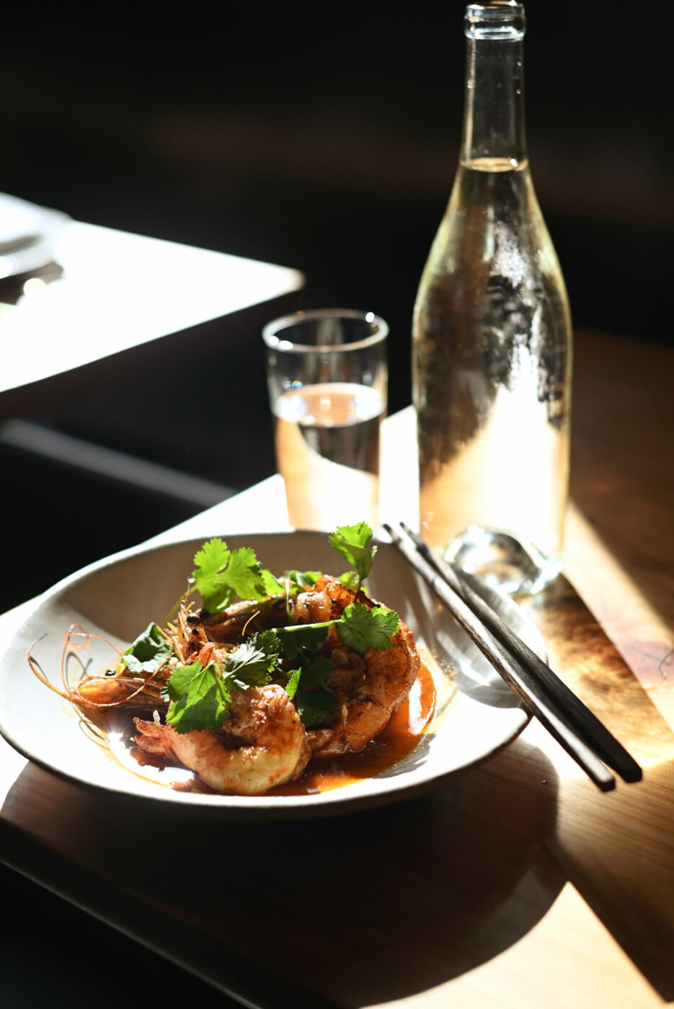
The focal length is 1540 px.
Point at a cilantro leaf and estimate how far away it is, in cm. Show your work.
Location: (230, 575)
Opposite edges: (194, 566), (282, 588)
Apparent size = sqrt((282 - 194)**2 + (588 - 566)**2) = 91 px
Physical size ~ 4.3 cm
Depth = focal length * physical size / apparent size = 1540 * 4.3 / 91 = 72.8 cm
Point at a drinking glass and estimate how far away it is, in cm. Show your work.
Location: (327, 411)
Opposite edges: (325, 309), (331, 529)
Apparent size = sqrt((331 - 325)**2 + (529 - 309)**2) = 220 px
Physical size ~ 13.2 cm
Depth = focal length * physical size / apparent size = 1540 * 13.2 / 220 = 92.4 cm
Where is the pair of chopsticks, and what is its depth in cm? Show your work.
Location: (522, 668)
Opposite edges: (386, 522), (630, 781)
Apparent size = sqrt((630 - 386)**2 + (781 - 522)**2) = 356 px
Physical size ~ 15.5 cm
Depth = focal length * physical size / apparent size = 1540 * 15.5 / 356 = 67.1 cm
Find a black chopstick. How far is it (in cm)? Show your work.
Location: (538, 669)
Opposite edges: (403, 522), (639, 780)
Apparent size = sqrt((639 - 403)**2 + (780 - 522)**2) = 350 px
Physical size ~ 15.1 cm
Depth = focal length * physical size / apparent size = 1540 * 15.1 / 350 = 66.4 cm
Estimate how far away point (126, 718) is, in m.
0.702
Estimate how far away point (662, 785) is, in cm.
68.3
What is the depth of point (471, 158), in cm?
83.4
